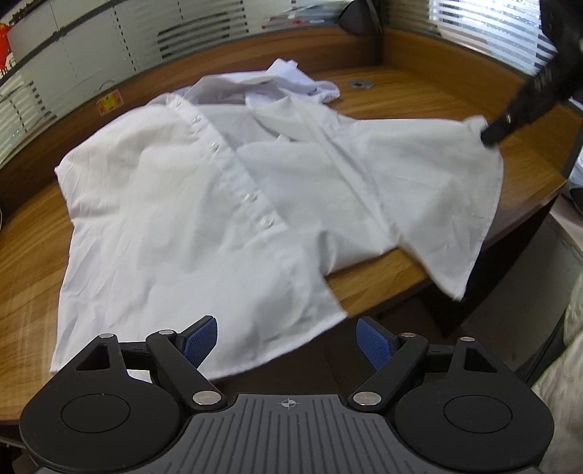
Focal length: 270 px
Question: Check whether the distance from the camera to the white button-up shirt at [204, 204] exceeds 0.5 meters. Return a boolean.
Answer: False

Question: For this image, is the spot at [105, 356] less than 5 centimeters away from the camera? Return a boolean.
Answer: False

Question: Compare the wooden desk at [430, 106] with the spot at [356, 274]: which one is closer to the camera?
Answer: spot at [356, 274]

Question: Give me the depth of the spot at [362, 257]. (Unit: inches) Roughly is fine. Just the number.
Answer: 9

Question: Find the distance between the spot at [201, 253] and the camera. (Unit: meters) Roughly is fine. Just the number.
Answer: 0.24

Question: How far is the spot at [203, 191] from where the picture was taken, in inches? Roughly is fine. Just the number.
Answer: 11

